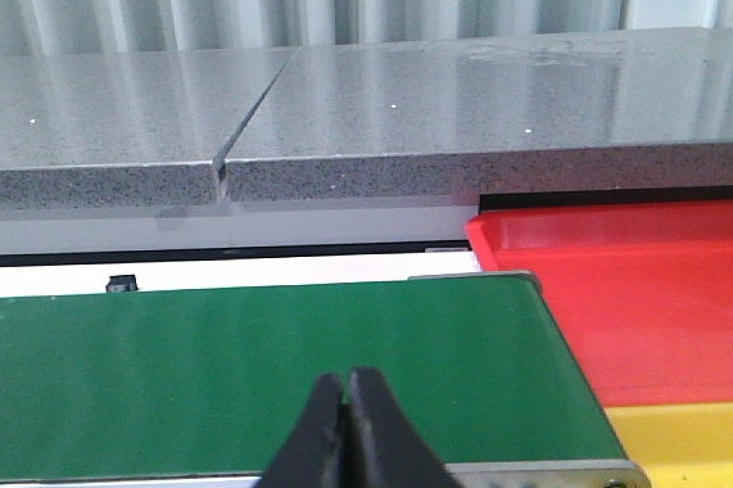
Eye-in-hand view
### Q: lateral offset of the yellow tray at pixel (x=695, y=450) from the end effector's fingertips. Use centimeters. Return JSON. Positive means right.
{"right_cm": 18.0}

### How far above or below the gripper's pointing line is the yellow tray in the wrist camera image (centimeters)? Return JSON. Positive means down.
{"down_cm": 14.4}

